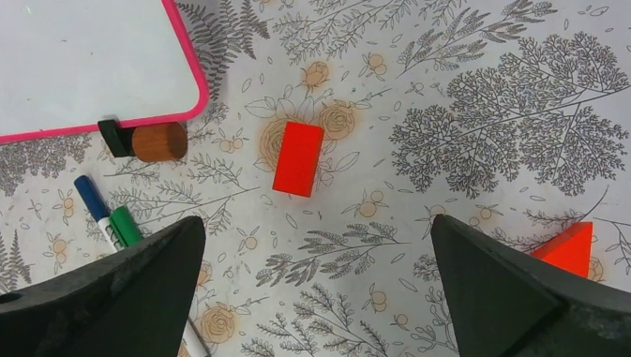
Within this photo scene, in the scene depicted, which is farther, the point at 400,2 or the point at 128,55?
the point at 400,2

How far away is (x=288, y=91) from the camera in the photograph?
306mm

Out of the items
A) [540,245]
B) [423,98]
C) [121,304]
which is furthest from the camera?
[423,98]

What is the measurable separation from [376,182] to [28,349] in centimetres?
23.8

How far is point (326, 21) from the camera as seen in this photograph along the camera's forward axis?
0.304m

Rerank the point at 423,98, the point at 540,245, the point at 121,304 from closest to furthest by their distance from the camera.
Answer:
the point at 121,304 < the point at 540,245 < the point at 423,98

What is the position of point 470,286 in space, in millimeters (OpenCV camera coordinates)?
(44, 31, 115)

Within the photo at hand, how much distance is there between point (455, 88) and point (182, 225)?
0.216m

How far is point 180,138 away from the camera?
1.024 feet

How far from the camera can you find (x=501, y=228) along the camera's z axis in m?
0.260

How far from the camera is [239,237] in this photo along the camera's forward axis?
0.303m

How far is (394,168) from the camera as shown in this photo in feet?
0.920

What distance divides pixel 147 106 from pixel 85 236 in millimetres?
128

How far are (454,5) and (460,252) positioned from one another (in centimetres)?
22.2

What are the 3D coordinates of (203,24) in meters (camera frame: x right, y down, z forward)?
(-0.091, -0.125, 0.330)

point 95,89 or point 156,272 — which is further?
point 95,89

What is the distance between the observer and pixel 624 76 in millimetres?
251

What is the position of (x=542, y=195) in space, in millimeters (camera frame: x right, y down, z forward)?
(145, 11, 256)

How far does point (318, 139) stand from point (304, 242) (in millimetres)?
74

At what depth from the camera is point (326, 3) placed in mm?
306

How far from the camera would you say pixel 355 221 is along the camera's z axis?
0.929ft

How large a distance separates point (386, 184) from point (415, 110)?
2.18 inches

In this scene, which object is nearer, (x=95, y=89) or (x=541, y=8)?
(x=541, y=8)
